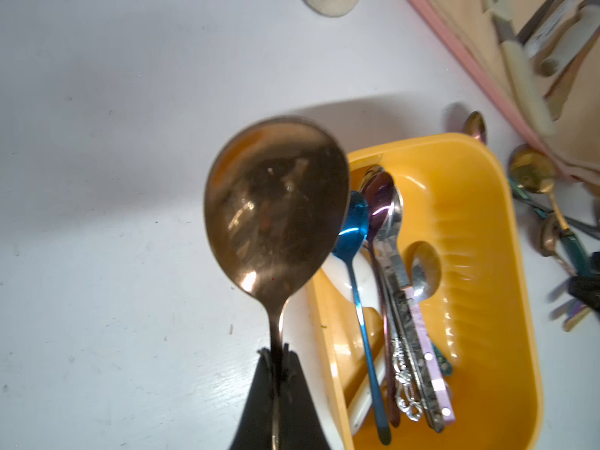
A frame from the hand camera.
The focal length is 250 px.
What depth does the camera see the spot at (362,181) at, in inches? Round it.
I'd say 8 inches.
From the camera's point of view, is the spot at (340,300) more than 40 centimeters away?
no
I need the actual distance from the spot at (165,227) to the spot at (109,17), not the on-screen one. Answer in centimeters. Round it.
About 16 centimeters.
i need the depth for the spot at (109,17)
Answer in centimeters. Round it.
Maybe 18 centimeters.
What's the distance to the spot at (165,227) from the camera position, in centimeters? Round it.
Roughly 19 centimeters.
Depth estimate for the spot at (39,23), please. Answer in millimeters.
The spot at (39,23) sits about 162 millimeters away.
